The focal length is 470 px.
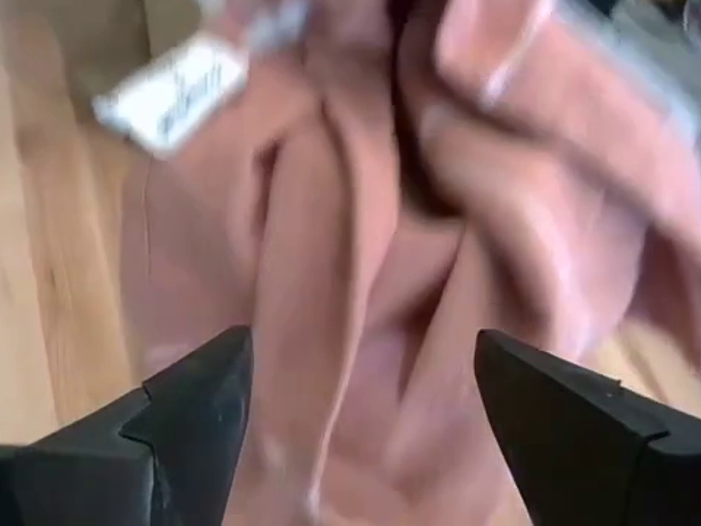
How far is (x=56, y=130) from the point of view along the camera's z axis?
1.136 ft

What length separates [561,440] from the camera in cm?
7.8

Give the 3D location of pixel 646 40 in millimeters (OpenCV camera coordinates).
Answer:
(1270, -960, 2112)

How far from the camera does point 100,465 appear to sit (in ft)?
0.148

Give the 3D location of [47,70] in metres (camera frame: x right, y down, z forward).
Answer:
(-0.250, -0.159, 0.374)

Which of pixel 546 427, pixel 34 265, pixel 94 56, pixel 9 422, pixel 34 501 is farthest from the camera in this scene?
pixel 94 56

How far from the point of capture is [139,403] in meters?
0.067

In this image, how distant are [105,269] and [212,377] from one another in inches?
10.29

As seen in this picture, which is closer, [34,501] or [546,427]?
[34,501]

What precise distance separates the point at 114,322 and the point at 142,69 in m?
0.195

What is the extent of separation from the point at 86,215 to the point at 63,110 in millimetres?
105

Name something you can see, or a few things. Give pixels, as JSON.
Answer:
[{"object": "pink towel", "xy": [359, 278]}]

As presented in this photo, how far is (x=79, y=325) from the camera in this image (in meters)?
0.279

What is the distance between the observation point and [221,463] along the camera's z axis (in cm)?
8.2

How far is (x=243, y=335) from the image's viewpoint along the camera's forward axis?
9.9 cm

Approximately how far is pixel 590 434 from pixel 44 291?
31.2cm

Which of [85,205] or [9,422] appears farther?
[85,205]

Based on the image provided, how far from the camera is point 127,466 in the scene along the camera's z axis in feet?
0.165
